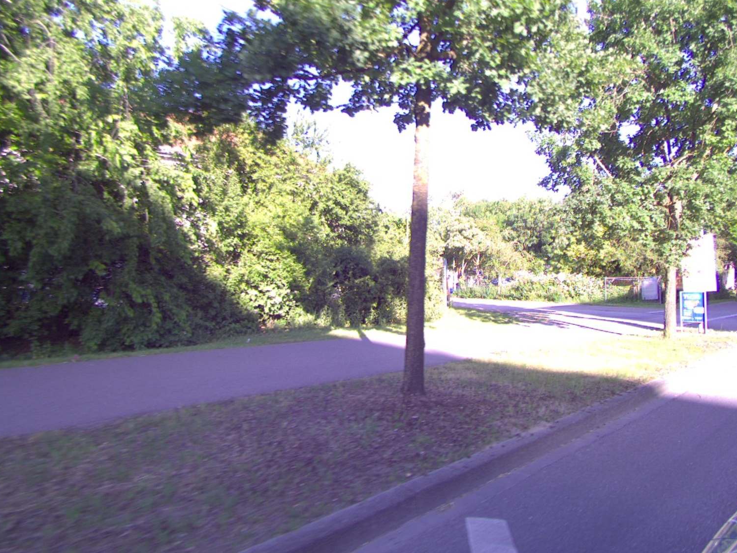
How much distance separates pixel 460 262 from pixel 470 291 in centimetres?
993

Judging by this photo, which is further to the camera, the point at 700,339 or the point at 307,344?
the point at 700,339

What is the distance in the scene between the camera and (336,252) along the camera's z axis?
16.3m

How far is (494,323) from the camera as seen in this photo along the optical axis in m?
15.7

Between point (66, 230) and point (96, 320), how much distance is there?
2704 millimetres

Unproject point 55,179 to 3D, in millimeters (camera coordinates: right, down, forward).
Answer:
(-6107, -1823, 9329)

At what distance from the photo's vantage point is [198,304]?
41.1 ft

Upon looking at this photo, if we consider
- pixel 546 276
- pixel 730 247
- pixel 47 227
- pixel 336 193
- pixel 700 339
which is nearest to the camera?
pixel 47 227

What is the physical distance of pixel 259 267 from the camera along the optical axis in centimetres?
1330

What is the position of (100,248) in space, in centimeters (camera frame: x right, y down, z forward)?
(-556, -56, 992)

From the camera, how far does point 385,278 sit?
16.0m

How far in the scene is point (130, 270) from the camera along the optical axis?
31.0 feet

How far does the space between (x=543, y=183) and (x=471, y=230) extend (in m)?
28.0

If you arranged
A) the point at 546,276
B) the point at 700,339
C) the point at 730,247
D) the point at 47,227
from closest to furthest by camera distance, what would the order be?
the point at 47,227 → the point at 700,339 → the point at 546,276 → the point at 730,247

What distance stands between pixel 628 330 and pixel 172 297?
1294 centimetres

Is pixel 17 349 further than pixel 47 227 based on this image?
Yes

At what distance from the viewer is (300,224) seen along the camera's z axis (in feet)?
49.8

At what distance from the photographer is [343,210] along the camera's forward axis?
1689cm

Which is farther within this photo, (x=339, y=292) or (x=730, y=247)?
(x=730, y=247)

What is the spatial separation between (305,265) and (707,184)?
973cm

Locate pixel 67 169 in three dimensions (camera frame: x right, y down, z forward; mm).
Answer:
(-5912, -2021, 9404)

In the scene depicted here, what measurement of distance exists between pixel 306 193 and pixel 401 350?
430 inches

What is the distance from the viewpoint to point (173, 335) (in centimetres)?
1051
